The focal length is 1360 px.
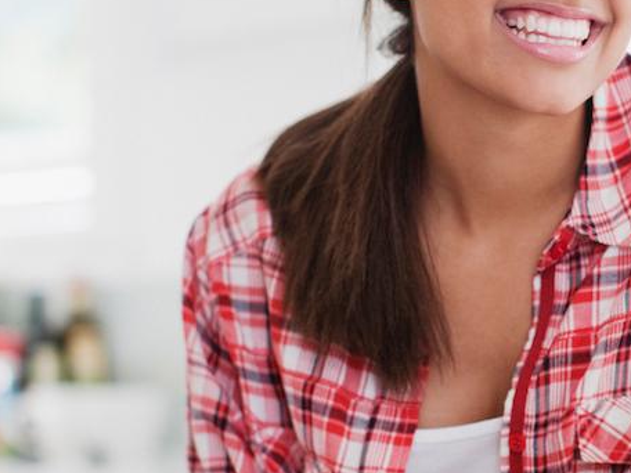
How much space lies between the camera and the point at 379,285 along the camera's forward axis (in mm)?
1303

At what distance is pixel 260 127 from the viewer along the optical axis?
2624 mm

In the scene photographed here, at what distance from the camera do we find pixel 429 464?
4.15ft

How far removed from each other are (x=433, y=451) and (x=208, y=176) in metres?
1.54

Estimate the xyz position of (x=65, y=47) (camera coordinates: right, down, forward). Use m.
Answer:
(-0.60, -0.46, 3.41)

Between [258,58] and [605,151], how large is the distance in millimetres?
1481

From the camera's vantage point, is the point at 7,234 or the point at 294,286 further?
the point at 7,234

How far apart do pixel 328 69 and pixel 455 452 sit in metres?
1.36

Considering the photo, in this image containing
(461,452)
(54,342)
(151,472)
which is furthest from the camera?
(54,342)

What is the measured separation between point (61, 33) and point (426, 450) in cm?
237

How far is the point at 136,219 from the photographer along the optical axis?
112 inches

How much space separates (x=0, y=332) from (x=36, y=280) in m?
0.13

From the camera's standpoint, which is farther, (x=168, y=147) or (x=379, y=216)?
(x=168, y=147)

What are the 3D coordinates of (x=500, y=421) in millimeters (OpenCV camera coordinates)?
(166, 167, 1224)

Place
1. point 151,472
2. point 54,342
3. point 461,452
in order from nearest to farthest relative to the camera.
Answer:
point 461,452
point 151,472
point 54,342

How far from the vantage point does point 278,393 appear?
1.40m

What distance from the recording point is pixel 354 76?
2.47 m

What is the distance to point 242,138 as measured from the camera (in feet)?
8.72

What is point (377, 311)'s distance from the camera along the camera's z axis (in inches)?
50.8

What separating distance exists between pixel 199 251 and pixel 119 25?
4.92 ft

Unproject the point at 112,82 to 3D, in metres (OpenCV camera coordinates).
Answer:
(-0.41, -0.32, 2.88)

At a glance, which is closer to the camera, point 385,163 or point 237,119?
point 385,163

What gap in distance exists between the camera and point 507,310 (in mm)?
1283
